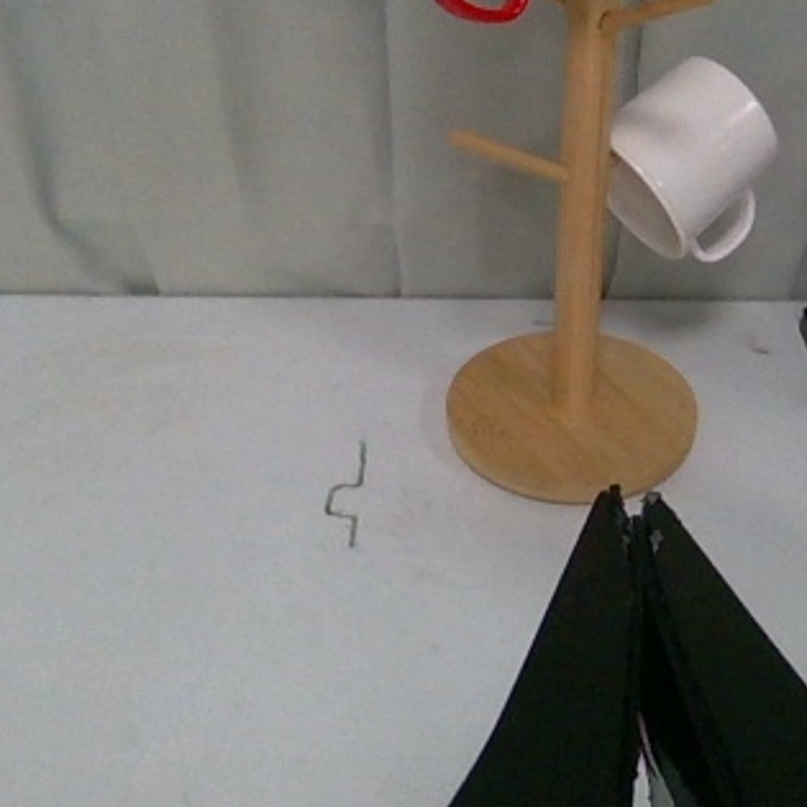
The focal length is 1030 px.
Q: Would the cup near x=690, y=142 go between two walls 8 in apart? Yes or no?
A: yes
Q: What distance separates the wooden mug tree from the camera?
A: about 20.0 in
